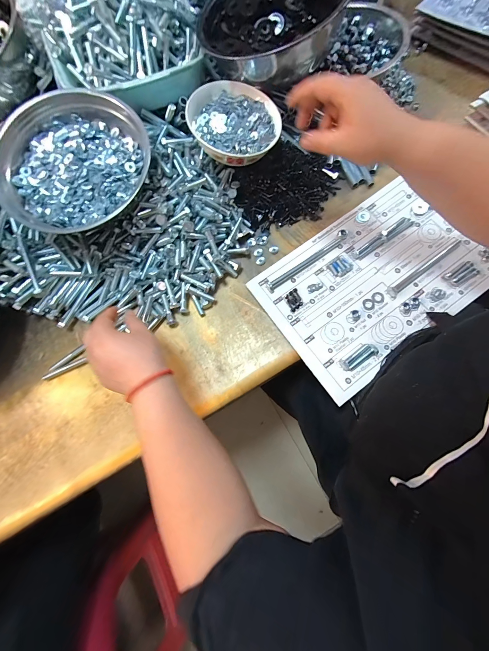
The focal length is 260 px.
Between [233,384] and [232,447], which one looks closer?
[233,384]

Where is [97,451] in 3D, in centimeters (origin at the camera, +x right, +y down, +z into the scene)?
(-21.8, 18.7, 42.2)

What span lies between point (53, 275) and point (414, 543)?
547 mm

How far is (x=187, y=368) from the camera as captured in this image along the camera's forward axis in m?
0.43

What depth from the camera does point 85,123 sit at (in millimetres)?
405

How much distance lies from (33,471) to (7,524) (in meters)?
0.07

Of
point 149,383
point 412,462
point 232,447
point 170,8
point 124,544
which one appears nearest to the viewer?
point 412,462

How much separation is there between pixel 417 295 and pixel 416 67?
0.53 metres

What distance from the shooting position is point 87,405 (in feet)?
1.44

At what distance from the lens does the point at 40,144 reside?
1.312 ft

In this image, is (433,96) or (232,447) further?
(232,447)

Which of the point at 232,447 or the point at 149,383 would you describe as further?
the point at 232,447

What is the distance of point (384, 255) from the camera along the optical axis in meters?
0.43

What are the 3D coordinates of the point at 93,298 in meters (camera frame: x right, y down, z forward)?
(-0.257, -0.051, 0.465)

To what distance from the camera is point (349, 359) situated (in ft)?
1.27

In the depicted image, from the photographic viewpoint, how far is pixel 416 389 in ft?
0.81

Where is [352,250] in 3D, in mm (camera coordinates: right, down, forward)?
(188, -132, 434)

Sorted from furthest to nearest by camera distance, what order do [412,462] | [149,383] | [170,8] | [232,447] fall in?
[232,447], [170,8], [149,383], [412,462]

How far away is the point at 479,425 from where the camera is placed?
0.631ft

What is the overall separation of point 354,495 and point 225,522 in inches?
5.01

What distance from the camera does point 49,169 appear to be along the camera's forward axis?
1.296 ft

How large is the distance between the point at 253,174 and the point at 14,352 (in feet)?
1.67

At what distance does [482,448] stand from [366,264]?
0.32 m
